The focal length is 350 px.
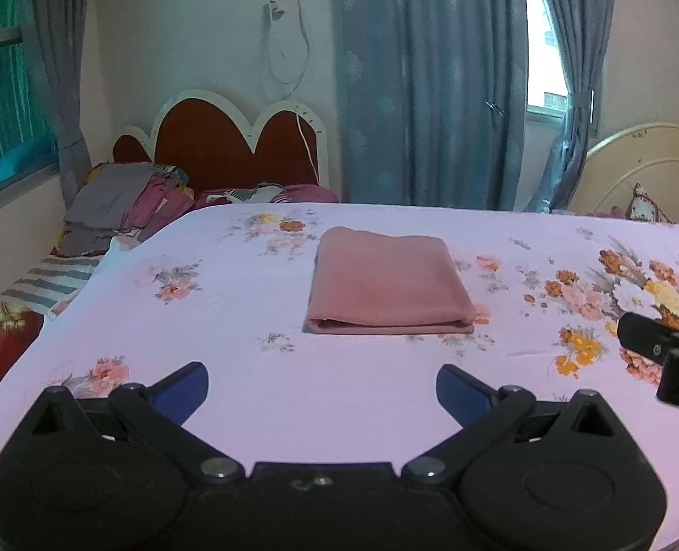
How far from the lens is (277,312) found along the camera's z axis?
501 mm

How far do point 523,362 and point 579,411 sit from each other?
37.2 cm

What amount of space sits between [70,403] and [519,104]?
1.74 m

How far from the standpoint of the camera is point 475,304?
50.9cm

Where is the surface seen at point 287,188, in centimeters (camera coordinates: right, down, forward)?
(-26.4, -45.0, 176.2)

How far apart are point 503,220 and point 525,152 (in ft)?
3.44

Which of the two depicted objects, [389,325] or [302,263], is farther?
[302,263]

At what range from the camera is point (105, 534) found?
0.04m

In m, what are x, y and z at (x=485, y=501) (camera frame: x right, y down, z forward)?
(0.026, 0.039, 0.048)

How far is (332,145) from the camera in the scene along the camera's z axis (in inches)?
67.36

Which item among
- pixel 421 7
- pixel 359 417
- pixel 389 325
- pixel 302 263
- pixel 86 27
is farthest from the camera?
pixel 86 27

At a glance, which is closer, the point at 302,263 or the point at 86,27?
the point at 302,263

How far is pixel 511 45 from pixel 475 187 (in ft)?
2.43

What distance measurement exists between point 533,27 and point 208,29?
5.522 feet

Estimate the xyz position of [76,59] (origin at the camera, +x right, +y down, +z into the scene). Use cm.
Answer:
(-160.5, -136.1, 138.8)

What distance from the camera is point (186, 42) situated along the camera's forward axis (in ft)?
5.02

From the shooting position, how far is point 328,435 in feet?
1.05

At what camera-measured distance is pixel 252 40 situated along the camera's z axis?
1.49 metres

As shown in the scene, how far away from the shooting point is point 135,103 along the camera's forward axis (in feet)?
5.69

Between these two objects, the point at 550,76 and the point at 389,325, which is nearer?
the point at 389,325

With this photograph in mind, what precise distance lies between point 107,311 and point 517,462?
58.7cm

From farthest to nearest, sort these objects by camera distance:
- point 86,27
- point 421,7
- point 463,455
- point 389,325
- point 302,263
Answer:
1. point 86,27
2. point 421,7
3. point 302,263
4. point 389,325
5. point 463,455

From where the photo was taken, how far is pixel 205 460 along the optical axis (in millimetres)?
60
